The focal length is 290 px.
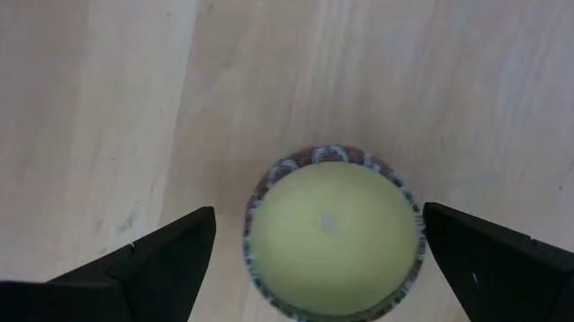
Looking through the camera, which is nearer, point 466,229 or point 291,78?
point 466,229

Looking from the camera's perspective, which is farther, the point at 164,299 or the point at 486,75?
the point at 486,75

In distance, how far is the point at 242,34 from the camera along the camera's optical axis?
0.121 m

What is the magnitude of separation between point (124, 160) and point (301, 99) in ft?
0.274

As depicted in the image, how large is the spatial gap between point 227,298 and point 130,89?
4.08 inches

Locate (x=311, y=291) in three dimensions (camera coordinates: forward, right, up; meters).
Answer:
(0.100, 0.008, -0.045)

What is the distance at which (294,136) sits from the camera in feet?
0.407

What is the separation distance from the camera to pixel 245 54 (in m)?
0.122

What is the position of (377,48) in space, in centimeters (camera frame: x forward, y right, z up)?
(11.7, 3.6, 4.5)

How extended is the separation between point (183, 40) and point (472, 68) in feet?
0.389

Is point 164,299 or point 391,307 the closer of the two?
point 164,299

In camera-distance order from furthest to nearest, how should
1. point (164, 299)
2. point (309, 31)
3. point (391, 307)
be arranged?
point (309, 31)
point (391, 307)
point (164, 299)

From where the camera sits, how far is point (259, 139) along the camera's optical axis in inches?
4.94

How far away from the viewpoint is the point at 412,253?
9.6 centimetres

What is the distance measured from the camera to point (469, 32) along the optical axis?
0.114m

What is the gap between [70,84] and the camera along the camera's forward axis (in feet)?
0.424

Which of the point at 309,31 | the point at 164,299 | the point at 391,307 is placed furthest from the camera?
the point at 309,31

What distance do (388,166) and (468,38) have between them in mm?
59

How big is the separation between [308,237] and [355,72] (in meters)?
0.068

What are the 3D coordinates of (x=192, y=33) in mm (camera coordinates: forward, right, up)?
(122, -40, 53)

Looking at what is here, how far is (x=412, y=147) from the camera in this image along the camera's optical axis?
0.396ft

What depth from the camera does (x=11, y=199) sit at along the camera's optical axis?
13.8 centimetres

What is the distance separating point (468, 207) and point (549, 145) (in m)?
0.040
